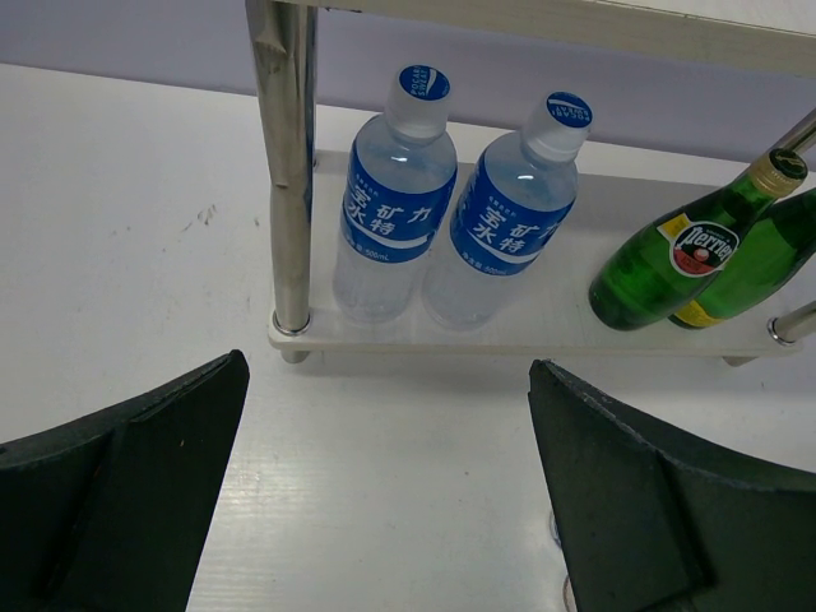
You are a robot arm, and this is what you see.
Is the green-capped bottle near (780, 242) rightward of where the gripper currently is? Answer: yes
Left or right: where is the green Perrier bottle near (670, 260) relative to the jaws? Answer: Relative to my fingers, the green Perrier bottle near (670, 260) is on my right.
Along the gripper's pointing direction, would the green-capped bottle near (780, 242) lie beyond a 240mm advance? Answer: no
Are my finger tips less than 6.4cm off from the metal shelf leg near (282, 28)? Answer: no
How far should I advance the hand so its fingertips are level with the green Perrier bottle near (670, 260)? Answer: Looking down the gripper's axis, the fingertips are behind the green Perrier bottle near (670, 260) by 18cm.
